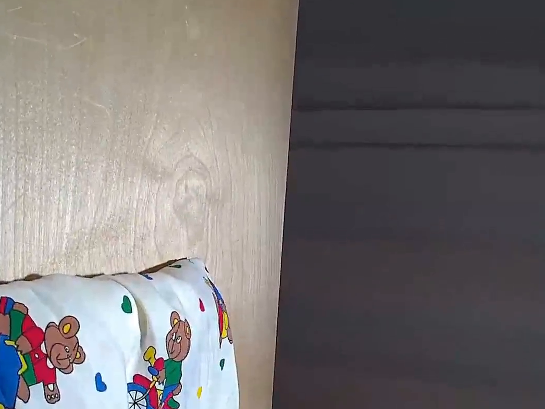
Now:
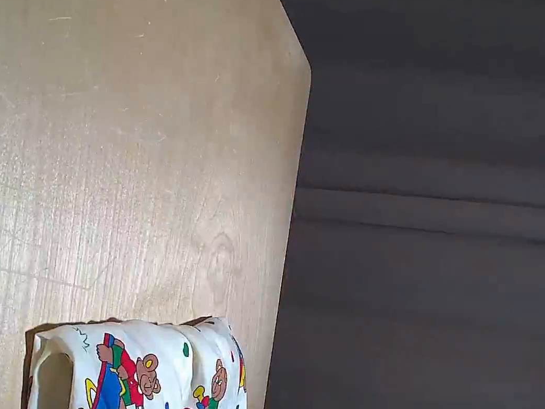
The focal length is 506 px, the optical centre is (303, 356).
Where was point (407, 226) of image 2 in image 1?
[440, 144]
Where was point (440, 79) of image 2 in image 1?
out of view
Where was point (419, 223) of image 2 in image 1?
[453, 138]
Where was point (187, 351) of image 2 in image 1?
[129, 307]
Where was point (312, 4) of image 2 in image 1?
out of view
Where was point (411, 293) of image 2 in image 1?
[448, 219]
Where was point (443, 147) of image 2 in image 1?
[474, 50]
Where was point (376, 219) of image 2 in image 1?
[404, 139]
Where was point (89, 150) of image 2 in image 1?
out of view
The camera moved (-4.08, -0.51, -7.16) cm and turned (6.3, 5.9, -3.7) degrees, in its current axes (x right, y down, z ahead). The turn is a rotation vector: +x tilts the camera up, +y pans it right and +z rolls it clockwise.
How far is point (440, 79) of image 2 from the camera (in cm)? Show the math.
Match in image 1: out of view, so can't triangulate
Estimated depth: about 102.0 cm
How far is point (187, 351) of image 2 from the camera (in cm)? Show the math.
Match in image 1: (129, 307)
Lens distortion: small
With the camera's turn undone = (129, 307) rotated by (-6.3, -5.9, 3.7) degrees = (72, 349)
Shift in x = 72 - 187 = -115 px
Pixels from centre = 72 - 303 = -231 px
Depth = (focal length * move right - pixels from centre * move ahead) / shift = (506 * (-4.08) - (-231) * (-7.16)) / (-115) = (-2064.48 - 1653.96) / (-115) = -3718.44 / (-115) = 32.3 cm
